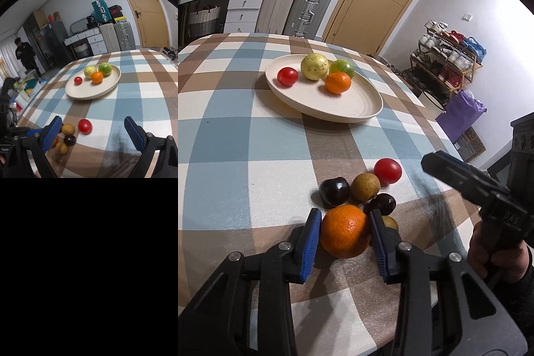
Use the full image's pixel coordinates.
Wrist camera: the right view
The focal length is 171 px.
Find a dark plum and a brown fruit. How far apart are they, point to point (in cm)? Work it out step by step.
Dark plum: pixel (335, 191), depth ~ 16.2 cm
Brown fruit: pixel (366, 187), depth ~ 18.0 cm
Gap across the image ~ 3.1 cm
Depth gap = 18.0 - 16.2 = 1.8 cm
Distance = sqrt(gap across the image**2 + depth gap**2) = sqrt(3.1**2 + 1.8**2) = 3.6 cm
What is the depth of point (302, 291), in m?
0.12
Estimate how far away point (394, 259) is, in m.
0.07
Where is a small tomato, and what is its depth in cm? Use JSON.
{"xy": [287, 76], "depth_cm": 23.9}
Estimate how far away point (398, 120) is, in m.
0.36
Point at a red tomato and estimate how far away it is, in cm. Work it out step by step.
Location: (387, 170)
Edges: (380, 159), (394, 183)
Size in the image = sqrt((394 - 380)**2 + (183 - 159)**2) = 28 px
Actual size ~ 3.6 cm
Distance = focal length * actual size / size in the image = 171 * 3.6 / 28 = 22.0 cm
